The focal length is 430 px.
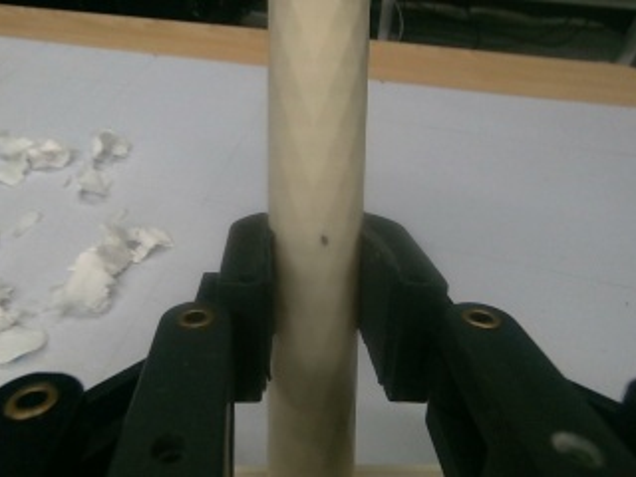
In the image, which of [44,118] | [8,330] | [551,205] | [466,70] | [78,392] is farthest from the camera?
[466,70]

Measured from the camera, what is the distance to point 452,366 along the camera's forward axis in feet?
0.231

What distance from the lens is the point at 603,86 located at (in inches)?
14.32

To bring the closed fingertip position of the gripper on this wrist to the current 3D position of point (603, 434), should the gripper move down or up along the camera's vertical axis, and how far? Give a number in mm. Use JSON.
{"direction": "down", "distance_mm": 16}

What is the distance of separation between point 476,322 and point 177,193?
0.738 feet

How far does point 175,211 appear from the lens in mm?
254

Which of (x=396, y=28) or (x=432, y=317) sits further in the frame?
(x=396, y=28)

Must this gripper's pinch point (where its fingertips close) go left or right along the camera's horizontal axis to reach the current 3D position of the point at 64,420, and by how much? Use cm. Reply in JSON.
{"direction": "left", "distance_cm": 3.1}

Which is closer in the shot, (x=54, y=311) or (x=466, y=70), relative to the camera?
(x=54, y=311)

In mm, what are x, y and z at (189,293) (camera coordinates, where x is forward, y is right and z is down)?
(219, -66, 28)

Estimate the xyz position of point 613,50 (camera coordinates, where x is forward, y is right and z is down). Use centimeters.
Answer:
(153.5, 98.1, -62.9)

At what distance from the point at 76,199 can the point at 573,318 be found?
0.283m

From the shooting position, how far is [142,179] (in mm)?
271

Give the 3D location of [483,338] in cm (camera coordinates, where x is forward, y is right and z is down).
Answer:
(7.0, 2.6, 1.6)

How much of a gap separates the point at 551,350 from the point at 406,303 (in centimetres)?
16.0

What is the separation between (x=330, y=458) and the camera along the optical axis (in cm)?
9.9

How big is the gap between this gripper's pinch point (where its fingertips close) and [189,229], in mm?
151

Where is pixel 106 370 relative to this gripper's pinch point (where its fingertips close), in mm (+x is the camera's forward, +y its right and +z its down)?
(79, -96, 55)

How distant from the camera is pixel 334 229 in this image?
0.293 feet

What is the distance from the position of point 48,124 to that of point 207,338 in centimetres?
32.3

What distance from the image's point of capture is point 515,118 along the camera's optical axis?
308 millimetres

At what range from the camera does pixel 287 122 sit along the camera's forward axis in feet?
0.283

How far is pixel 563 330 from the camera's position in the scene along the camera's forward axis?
20.9cm

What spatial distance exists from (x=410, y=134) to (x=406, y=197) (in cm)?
6.0

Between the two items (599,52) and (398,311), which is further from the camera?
(599,52)

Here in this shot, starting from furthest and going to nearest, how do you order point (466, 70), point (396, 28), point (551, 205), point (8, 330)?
point (396, 28), point (466, 70), point (551, 205), point (8, 330)
